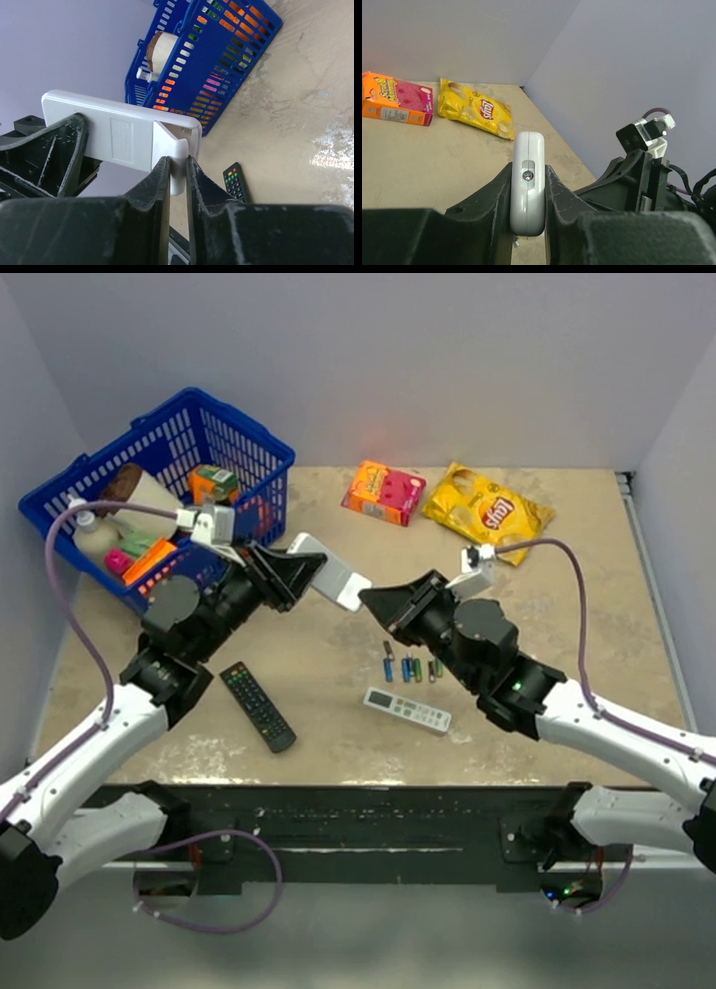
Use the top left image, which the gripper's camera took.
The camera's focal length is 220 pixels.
Point 335,64 is more remote from the camera than the battery cover at 173,148 by 18.4 centimetres.
Point 217,29 is more remote from the camera than the remote control at 105,129 by 23.4 centimetres.
Point 184,69 is more remote from the camera than point 97,133 by 26.4 centimetres.
Point 150,53 is more remote from the camera than point 4,168 by 37.4 centimetres.
The direct distance between point 184,69 and the remote control at 105,129 works out to 30.5 centimetres.
The distance between the lens and point 196,57 is 42.6 centimetres.
Straight-line distance, the battery cover at 173,148 to point 97,133: 6.6 centimetres.
